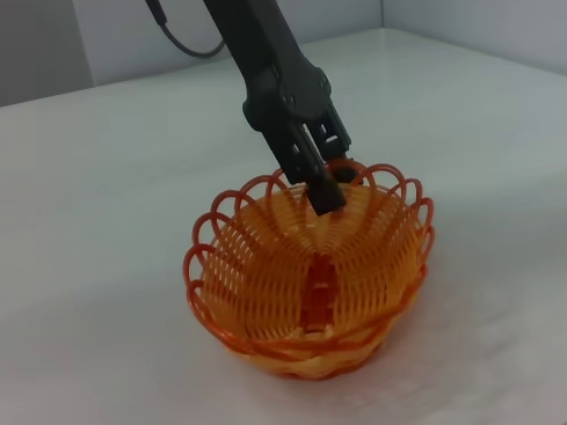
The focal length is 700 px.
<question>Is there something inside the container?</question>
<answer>Yes, a small reddish object.</answer>
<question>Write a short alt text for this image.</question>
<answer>Black gripper at an orange woven basket</answer>
<question>Range to point (532, 250)? Round it. Tell me briefly.</question>
<answer>The depth of point (532, 250) is 0.39m.</answer>
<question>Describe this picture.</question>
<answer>A black robotic gripper reaches over the rim of an orange woven basket that has a small reddish object inside and sits on a pale surface.</answer>
